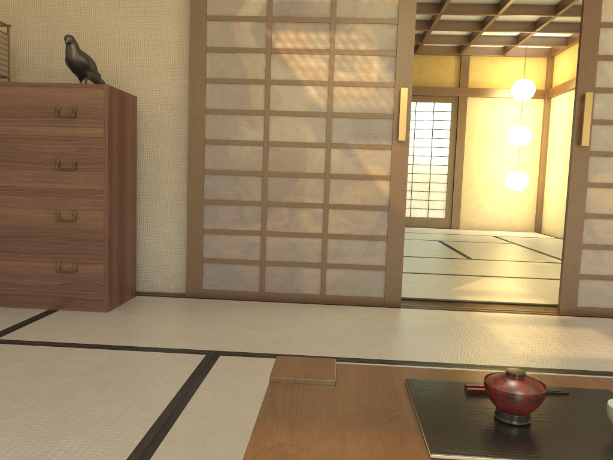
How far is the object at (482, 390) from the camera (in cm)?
102.3
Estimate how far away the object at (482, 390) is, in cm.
101.0
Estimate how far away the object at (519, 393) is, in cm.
89.4
